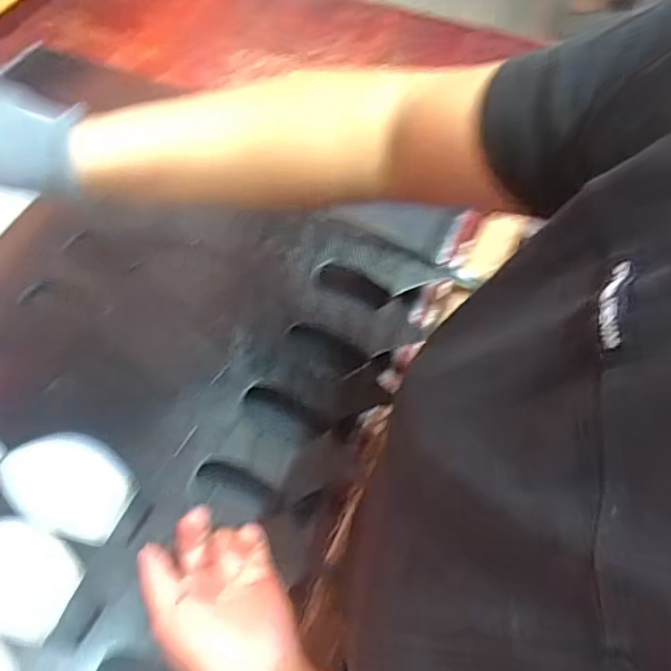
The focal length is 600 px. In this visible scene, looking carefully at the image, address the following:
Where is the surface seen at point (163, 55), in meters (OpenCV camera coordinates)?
(-0.234, -0.379, 0.769)

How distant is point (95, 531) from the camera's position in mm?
406

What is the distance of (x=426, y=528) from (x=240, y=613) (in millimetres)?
162

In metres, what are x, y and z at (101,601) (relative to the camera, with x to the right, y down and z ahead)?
(-0.157, 0.177, 0.392)

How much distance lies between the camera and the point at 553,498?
0.225 m

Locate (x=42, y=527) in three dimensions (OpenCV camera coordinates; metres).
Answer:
(-0.204, 0.134, 0.400)

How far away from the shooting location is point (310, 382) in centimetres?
48.9

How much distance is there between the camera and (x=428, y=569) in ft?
0.811

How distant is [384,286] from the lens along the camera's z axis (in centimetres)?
54.5

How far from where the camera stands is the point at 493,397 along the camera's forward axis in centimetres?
25.7

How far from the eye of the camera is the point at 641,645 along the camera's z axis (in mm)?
184

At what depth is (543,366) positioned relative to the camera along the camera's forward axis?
0.245 metres

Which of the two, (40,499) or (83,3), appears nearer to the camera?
(40,499)

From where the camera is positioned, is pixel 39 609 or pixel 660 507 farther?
pixel 39 609

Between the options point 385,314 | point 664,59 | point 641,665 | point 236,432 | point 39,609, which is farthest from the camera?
point 385,314

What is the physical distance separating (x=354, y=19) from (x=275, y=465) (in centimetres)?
63.3

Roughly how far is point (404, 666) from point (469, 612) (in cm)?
4.0

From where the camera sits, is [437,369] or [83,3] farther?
[83,3]

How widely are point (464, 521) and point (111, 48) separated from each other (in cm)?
75.2

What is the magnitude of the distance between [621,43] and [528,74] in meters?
0.041

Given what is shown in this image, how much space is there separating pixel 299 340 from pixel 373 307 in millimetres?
74

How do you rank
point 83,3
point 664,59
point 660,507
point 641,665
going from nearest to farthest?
point 641,665 → point 660,507 → point 664,59 → point 83,3

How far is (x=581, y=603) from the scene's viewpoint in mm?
200
